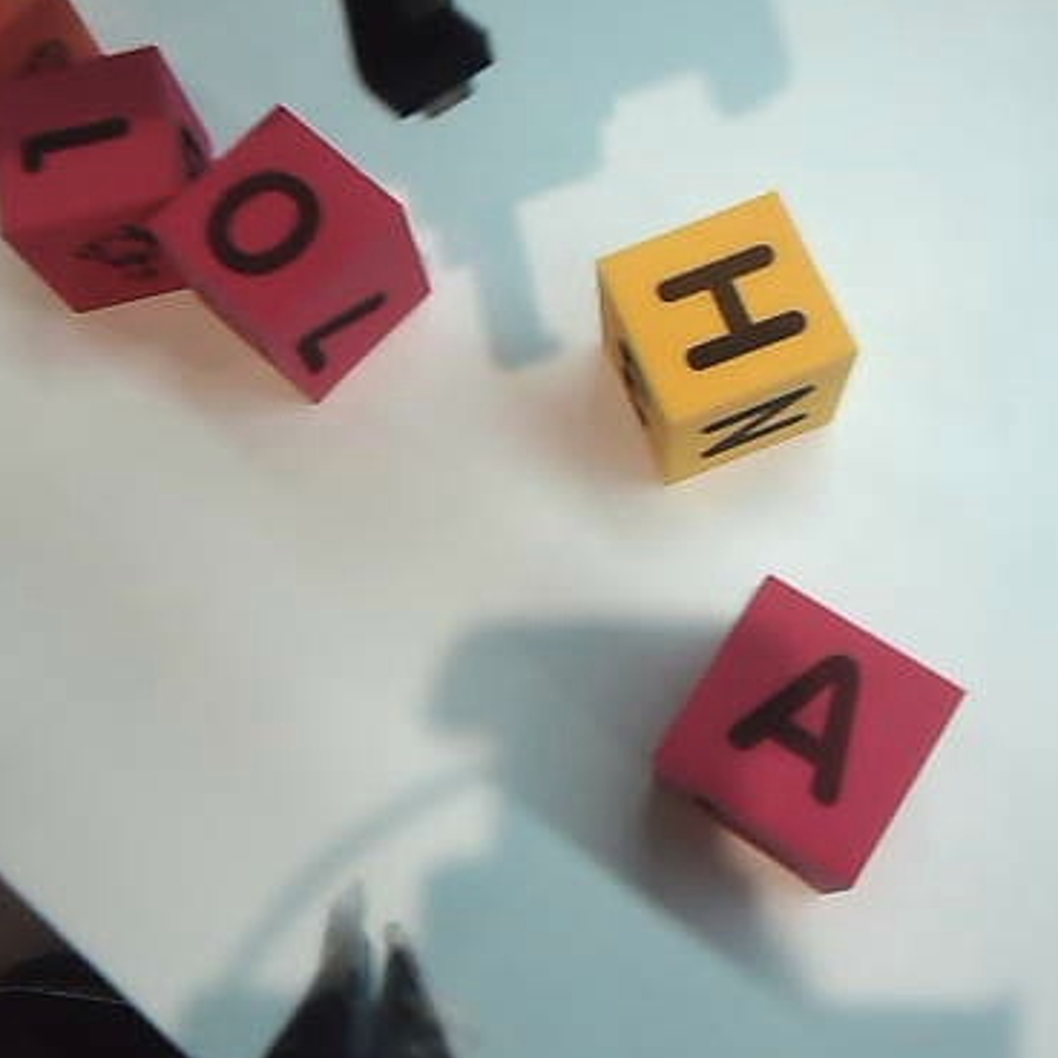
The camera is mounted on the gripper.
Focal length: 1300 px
[request] If this photo were rotated 180 degrees, would the blocks end up left of centre?
Options: yes | no
[reply] no
[request] If you covered the half of the photo that does show the blocks, which half would stay visible, left or right?
Options: right | left
[reply] right
